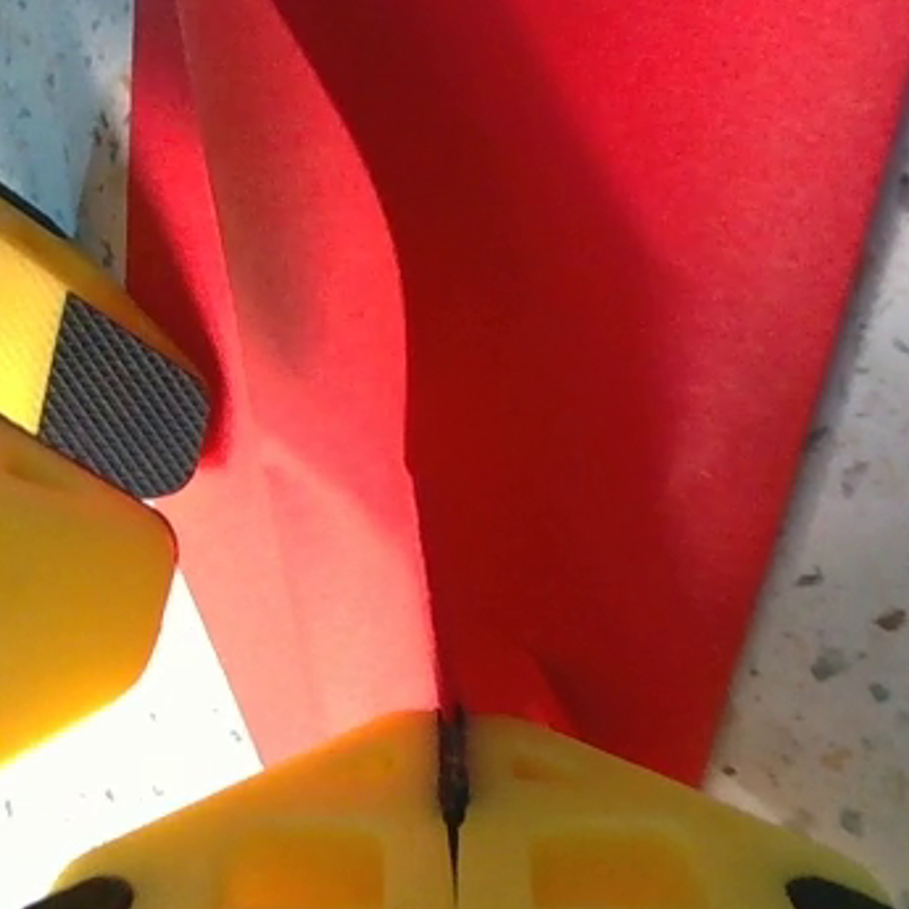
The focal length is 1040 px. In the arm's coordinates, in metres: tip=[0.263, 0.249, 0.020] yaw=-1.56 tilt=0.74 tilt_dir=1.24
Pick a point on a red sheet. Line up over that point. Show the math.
Red sheet: pixel (528, 38)
Spot straight below the gripper: (525, 720)
Gap right in the image ≈ 0.000 m
Gap up in the image ≈ 0.063 m
Image right, in the arm's axes = (cos(yaw), sin(yaw)) = (cos(-1.56), sin(-1.56)) = (0.011, -1.000)
Image up, in the arm's axes = (-sin(yaw), cos(yaw)) = (1.000, 0.011)
Move = gap right * image right + gap up * image up = 0.000 * (0.011, -1.000) + 0.063 * (1.000, 0.011) = (0.063, 0.001) m
Target = tip + move = (0.263, 0.249) + (0.063, 0.001) = (0.326, 0.250) m
Distance to move = sqrt(0.063^2 + 0.001^2) = 0.063 m
Lined up to begin with (within 0.02 m)? 0.063 >= 0.02, so no
